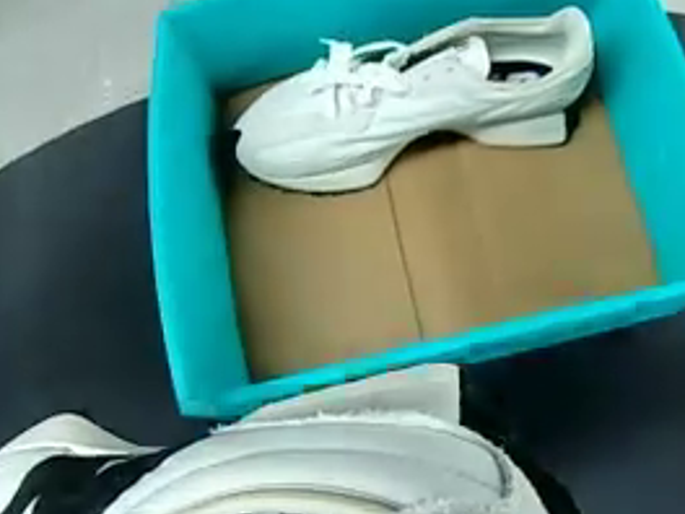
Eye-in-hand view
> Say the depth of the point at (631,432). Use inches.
14.9 inches
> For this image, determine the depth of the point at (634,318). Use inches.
13.7 inches
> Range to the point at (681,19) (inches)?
19.2 inches
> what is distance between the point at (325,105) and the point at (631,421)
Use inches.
13.8 inches
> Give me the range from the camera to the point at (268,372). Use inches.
16.9 inches
